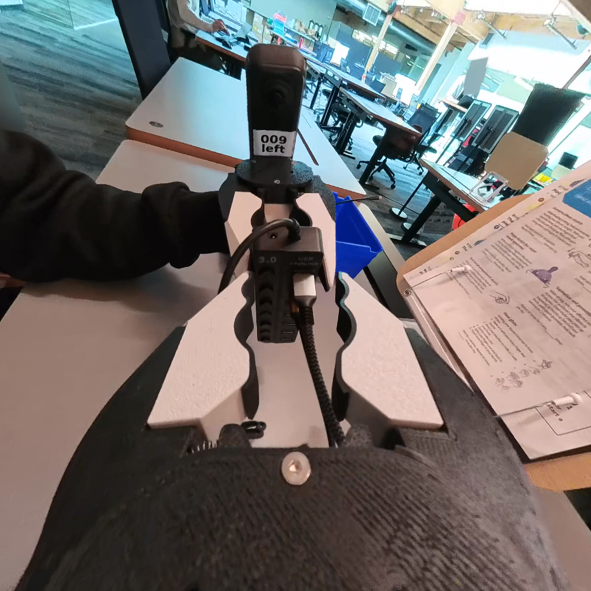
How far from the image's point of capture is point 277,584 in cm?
3.7

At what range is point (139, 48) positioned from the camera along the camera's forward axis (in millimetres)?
929

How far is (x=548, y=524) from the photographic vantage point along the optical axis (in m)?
0.342

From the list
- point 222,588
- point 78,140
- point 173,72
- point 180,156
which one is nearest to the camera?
point 222,588

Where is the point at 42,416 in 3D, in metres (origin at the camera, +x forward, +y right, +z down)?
(0.241, -0.245, 0.118)

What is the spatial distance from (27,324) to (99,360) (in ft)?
0.301

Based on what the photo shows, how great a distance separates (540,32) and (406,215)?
504.4 centimetres

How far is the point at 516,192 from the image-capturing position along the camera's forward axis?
2.104 m

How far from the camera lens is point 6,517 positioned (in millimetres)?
195

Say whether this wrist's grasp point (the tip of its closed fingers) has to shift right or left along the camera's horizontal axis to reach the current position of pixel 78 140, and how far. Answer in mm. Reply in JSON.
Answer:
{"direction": "left", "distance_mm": 1644}

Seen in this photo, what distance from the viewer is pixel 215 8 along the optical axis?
12.131 ft

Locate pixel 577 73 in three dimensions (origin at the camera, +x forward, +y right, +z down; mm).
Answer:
(4542, 5162, -4074)

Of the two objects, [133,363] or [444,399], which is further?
[133,363]

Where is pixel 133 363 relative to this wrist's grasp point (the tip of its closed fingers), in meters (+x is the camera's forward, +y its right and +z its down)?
(0.146, -0.196, 0.096)

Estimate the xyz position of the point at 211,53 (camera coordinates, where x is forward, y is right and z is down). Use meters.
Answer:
(2.376, -0.810, -2.317)

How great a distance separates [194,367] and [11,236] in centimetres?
35.9

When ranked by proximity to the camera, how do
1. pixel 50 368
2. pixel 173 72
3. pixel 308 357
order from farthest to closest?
pixel 173 72 → pixel 50 368 → pixel 308 357

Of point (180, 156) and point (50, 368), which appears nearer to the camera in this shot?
point (50, 368)

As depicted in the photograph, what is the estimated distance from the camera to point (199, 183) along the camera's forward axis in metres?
0.614

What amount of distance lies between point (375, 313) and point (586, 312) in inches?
13.55

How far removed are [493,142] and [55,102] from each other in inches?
149.67

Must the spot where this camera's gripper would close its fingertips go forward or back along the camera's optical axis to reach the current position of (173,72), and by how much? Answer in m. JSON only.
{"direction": "forward", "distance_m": 0.969}

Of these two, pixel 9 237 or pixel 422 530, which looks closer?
pixel 422 530

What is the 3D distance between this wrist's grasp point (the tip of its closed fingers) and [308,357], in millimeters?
54

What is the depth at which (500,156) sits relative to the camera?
1580 millimetres

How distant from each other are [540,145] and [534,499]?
1808 mm

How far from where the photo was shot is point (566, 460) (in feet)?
0.811
